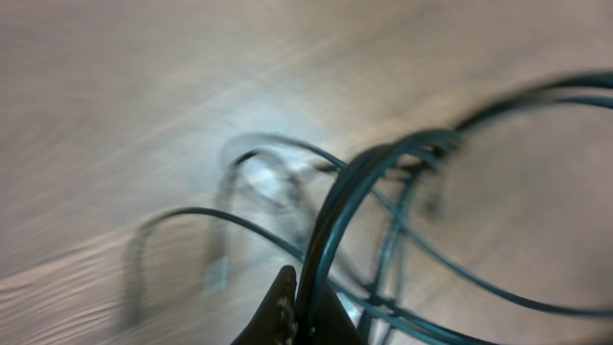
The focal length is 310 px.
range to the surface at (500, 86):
0.39m
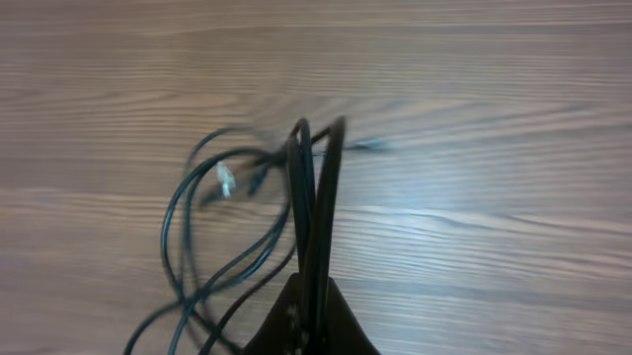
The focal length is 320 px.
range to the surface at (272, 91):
0.36m
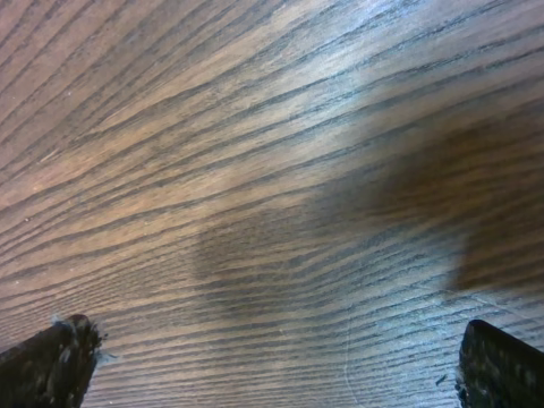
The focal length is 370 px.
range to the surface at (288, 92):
0.11m
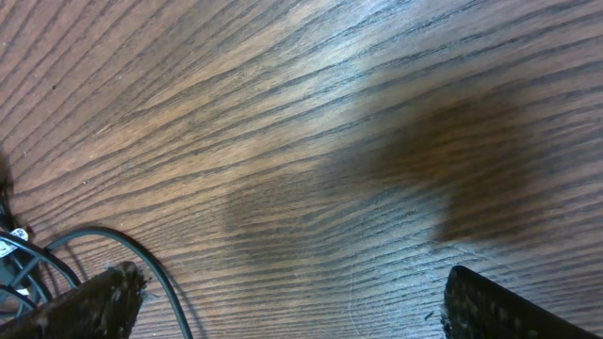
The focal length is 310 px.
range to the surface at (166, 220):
0.16m
